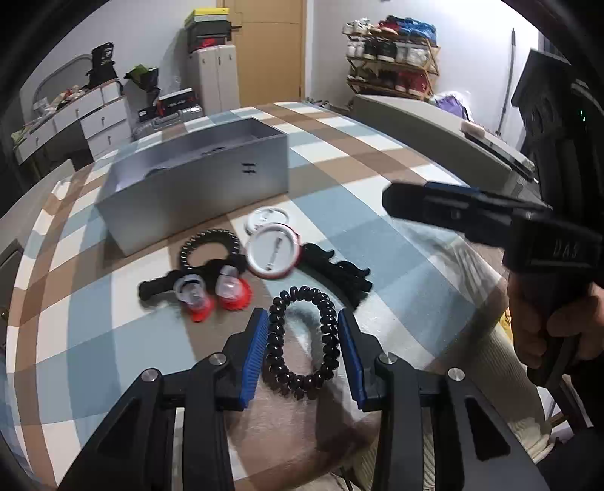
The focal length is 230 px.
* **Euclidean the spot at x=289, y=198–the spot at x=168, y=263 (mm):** 131
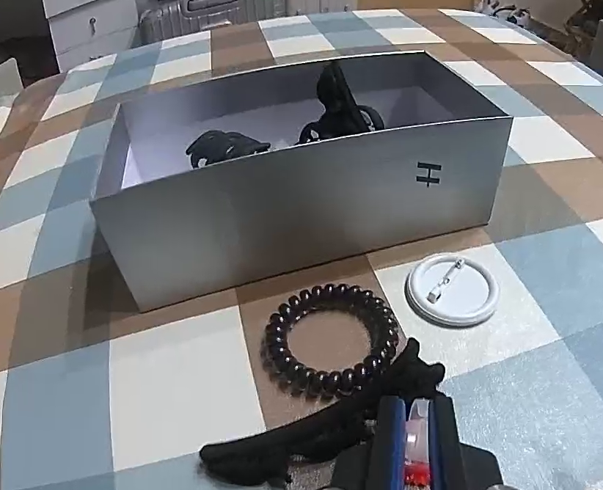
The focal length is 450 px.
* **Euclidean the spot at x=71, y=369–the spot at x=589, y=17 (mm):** 1917
